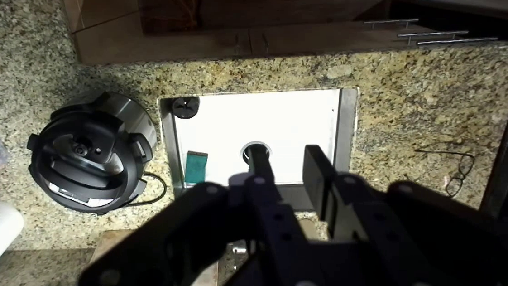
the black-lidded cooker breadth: 27.5 cm
